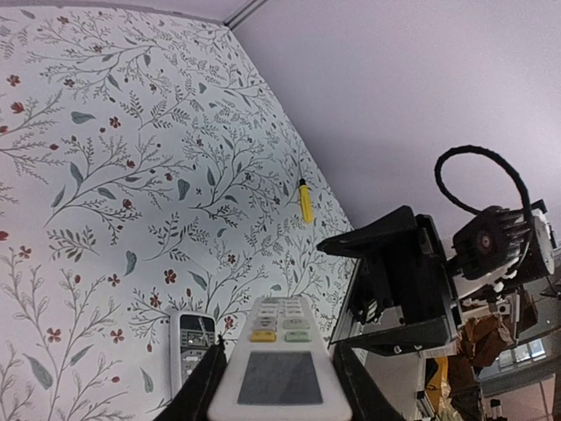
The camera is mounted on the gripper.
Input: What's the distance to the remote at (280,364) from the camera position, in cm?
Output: 8.5 centimetres
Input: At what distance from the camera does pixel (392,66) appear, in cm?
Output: 65.2 centimetres
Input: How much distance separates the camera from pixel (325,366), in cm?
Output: 8.3 centimetres
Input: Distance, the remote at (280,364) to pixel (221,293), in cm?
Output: 29.2 centimetres
